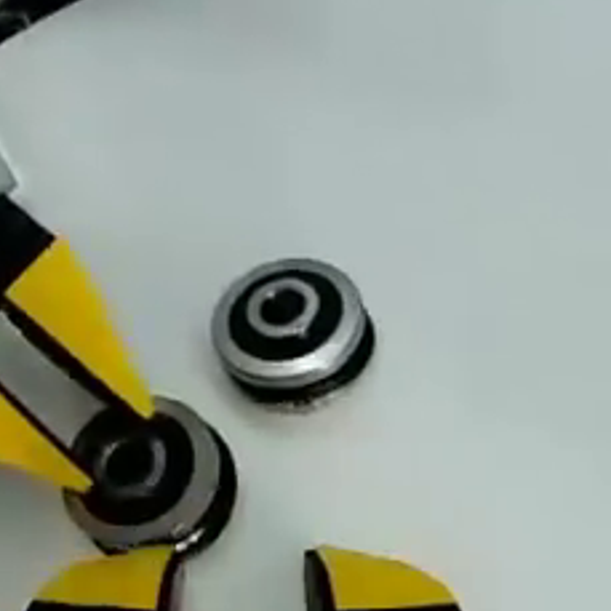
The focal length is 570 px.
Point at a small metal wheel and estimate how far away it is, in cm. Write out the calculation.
Location: (289, 329)
Endpoints: (226, 365), (359, 298)
Apparent size = sqrt((359 - 226)^2 + (365 - 298)^2) = 149 px
Actual size ≈ 3.9 cm
Depth = focal length * actual size / apparent size = 570 * 3.9 / 149 = 14.9 cm
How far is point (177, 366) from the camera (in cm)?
17.0
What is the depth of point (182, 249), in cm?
20.6
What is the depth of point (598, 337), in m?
0.139
